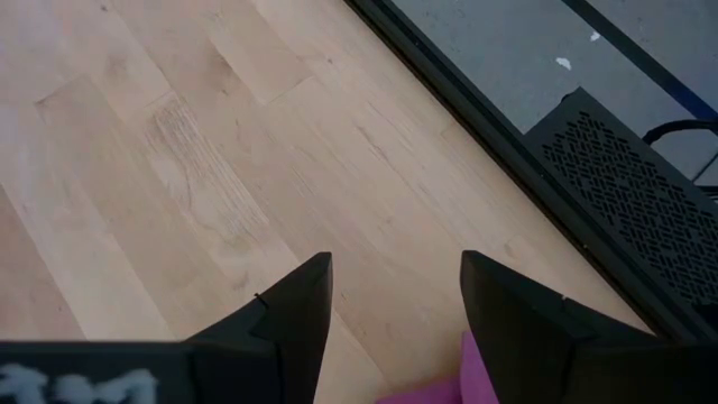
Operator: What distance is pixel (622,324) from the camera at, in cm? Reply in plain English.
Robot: Pixel (622,324) lies at roughly 6.3 centimeters from the camera.
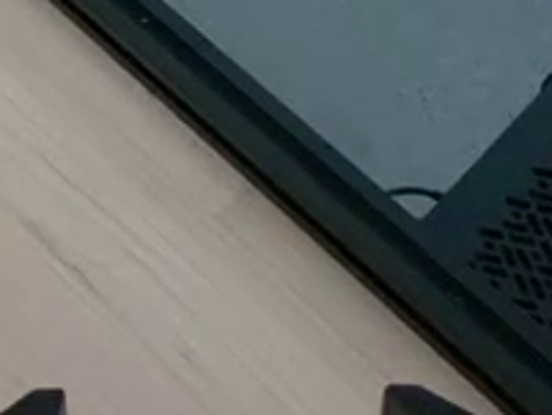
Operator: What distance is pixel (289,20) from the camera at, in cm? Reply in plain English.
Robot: Pixel (289,20) lies at roughly 137.2 centimeters from the camera.
